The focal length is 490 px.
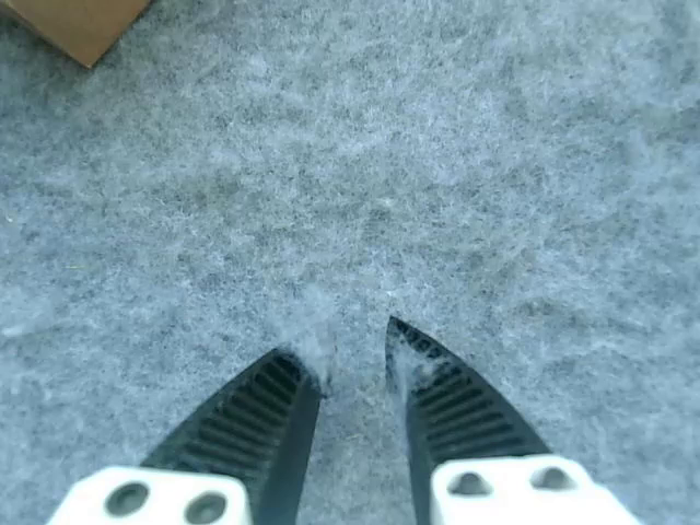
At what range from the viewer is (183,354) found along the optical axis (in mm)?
138

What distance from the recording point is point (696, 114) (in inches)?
5.15

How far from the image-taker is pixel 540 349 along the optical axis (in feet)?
0.428

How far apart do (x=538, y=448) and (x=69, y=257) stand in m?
0.131

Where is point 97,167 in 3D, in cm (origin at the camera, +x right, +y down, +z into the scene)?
(-7.3, -2.7, 14.3)

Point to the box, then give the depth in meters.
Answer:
(77, 21), 0.130 meters

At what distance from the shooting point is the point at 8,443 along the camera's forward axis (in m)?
0.140

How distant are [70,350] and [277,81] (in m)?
0.096

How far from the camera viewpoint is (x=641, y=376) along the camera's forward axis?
5.04 inches

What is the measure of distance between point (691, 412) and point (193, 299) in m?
0.135

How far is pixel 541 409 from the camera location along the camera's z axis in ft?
0.425

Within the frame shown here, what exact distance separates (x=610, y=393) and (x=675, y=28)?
0.326ft

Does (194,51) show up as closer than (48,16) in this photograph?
No

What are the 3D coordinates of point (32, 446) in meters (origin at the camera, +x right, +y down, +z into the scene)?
(-0.089, 0.052, 0.139)

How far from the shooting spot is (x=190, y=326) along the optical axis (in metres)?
0.138

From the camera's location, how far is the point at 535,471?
0.249 ft
